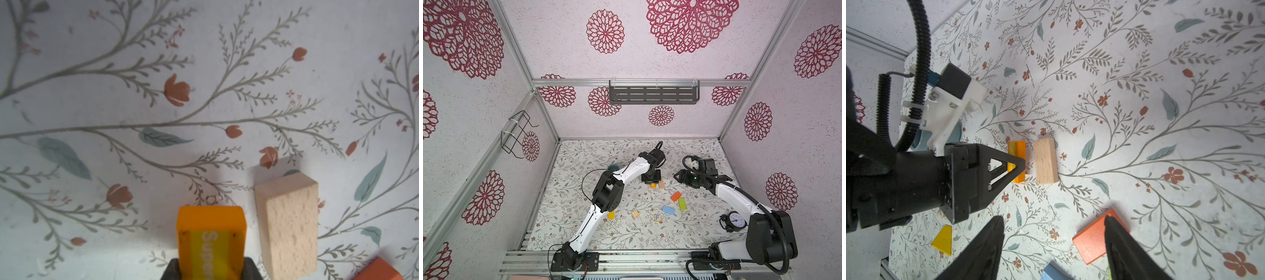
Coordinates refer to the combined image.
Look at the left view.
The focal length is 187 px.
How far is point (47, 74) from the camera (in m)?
0.07
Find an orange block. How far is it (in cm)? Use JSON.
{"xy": [209, 257], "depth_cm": 7.9}
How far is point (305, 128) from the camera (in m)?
0.10
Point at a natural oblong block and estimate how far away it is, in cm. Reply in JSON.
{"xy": [291, 228], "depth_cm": 10.0}
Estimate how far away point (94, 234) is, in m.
0.09
